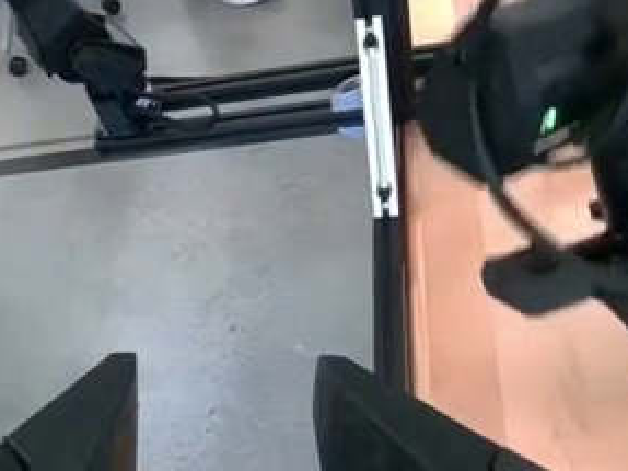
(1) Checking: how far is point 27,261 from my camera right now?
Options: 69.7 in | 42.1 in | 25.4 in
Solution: 69.7 in
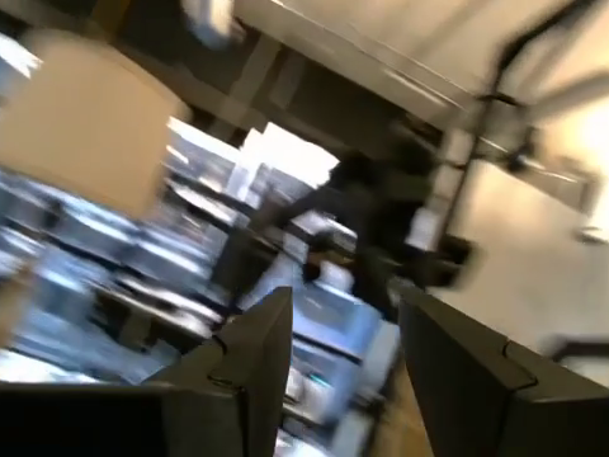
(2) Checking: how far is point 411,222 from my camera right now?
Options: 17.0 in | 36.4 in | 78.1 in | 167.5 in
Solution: 17.0 in
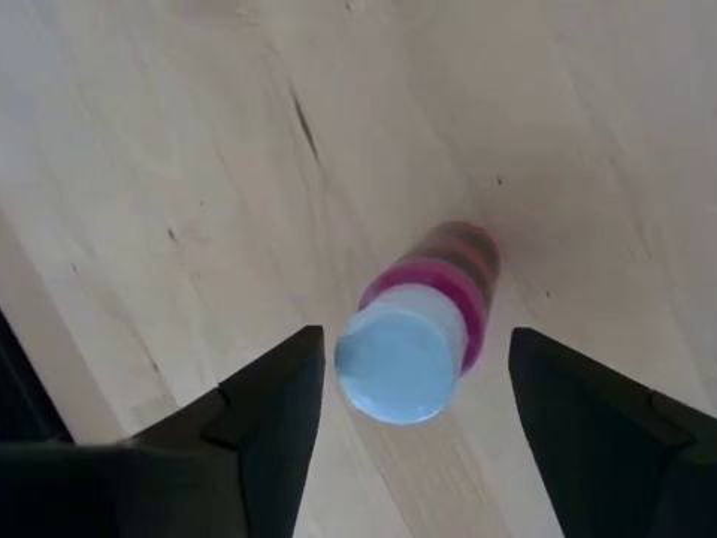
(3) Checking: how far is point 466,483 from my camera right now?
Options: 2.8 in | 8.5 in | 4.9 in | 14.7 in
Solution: 8.5 in
